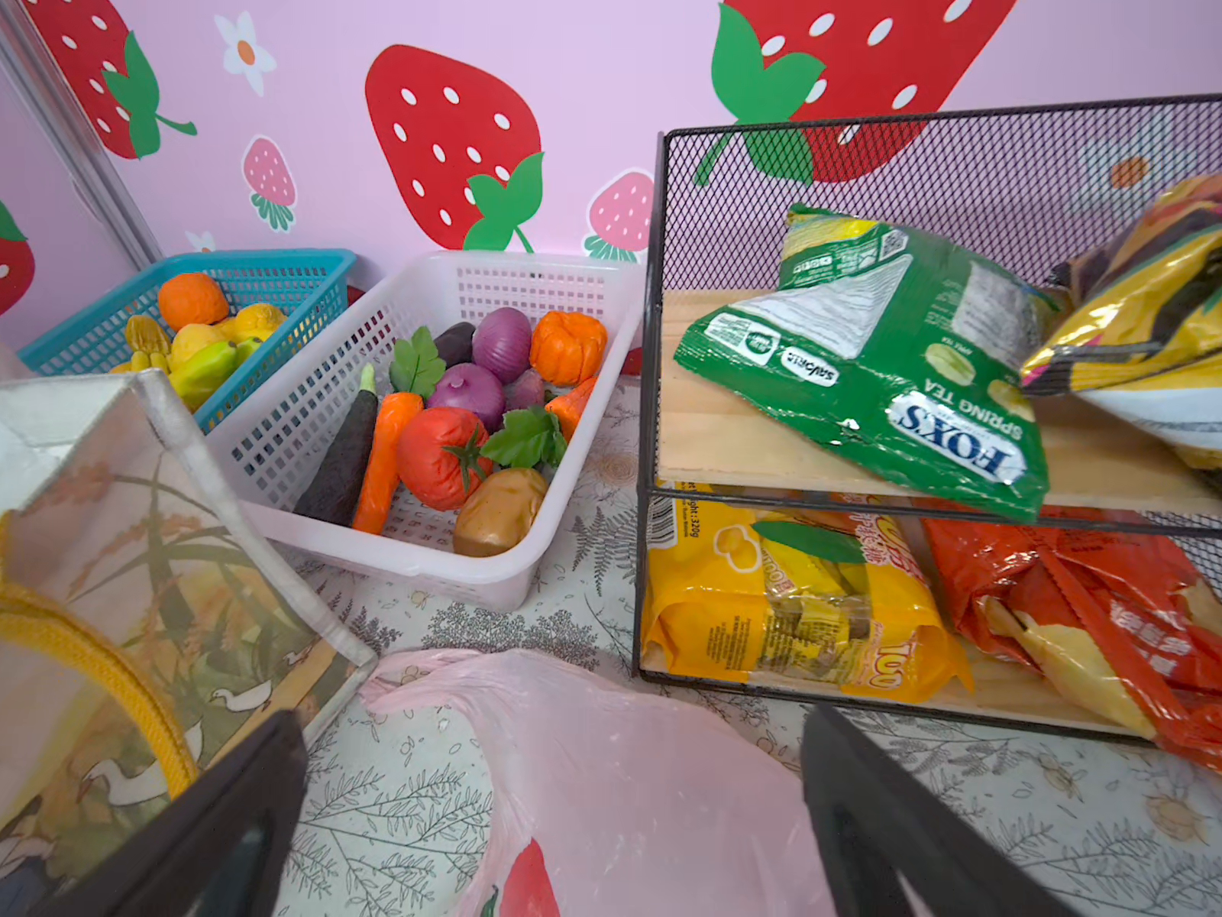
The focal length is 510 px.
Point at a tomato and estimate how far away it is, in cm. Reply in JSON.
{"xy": [442, 466], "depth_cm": 37.8}
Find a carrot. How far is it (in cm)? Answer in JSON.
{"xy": [402, 406], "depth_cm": 43.2}
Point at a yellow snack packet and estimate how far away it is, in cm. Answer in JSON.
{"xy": [793, 594], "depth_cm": 26.3}
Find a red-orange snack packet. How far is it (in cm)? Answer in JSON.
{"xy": [1094, 606], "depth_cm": 22.2}
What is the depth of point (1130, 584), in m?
0.23
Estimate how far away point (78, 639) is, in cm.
18.1
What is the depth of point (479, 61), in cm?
43.9
